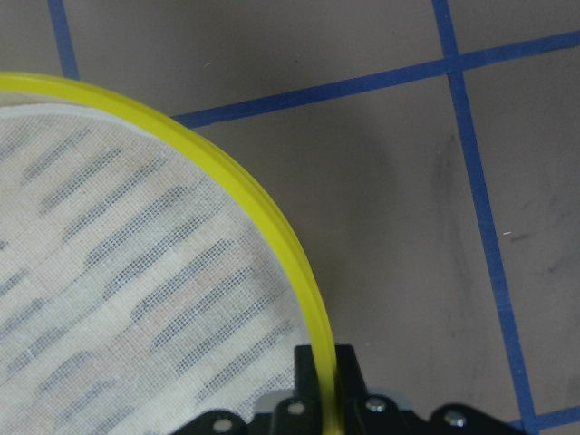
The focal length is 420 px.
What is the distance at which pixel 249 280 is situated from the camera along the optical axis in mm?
163

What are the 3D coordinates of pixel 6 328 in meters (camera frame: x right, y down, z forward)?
(-0.116, 0.046, 0.168)

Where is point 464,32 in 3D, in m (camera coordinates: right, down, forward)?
(0.107, -0.116, 0.265)

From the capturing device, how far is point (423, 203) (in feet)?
0.870

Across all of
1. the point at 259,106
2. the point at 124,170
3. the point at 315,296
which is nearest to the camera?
the point at 315,296

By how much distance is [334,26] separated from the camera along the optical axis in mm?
264

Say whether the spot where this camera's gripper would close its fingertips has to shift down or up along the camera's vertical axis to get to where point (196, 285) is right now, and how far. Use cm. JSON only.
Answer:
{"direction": "up", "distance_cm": 3.2}

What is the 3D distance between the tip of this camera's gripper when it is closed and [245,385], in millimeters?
32

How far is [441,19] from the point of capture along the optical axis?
0.265m

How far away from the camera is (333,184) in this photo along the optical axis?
0.265 meters

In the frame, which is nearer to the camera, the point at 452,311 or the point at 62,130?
the point at 62,130

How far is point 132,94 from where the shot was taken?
10.35 inches

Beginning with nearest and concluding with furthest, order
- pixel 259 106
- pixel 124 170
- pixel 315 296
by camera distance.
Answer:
pixel 315 296
pixel 124 170
pixel 259 106

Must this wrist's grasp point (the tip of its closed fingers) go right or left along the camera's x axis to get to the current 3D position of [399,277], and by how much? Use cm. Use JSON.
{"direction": "right", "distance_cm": 5.5}

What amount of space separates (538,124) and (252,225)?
21.2cm

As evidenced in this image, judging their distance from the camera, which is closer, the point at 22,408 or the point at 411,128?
the point at 22,408

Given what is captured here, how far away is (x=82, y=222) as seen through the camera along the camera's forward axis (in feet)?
0.543

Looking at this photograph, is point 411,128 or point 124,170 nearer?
point 124,170

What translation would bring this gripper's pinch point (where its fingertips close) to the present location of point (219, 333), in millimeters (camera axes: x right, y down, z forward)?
(-41, -13, 7)

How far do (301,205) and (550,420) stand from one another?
8.31 inches

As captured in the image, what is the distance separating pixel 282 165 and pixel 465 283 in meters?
0.138

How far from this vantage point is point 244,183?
13.3 centimetres

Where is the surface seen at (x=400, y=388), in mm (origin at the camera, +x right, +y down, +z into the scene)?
(66, 110, 265)

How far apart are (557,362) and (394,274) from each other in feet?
0.393

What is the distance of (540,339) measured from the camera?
266 mm

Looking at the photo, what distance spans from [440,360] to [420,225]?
8.7 cm

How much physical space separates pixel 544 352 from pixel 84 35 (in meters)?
0.354
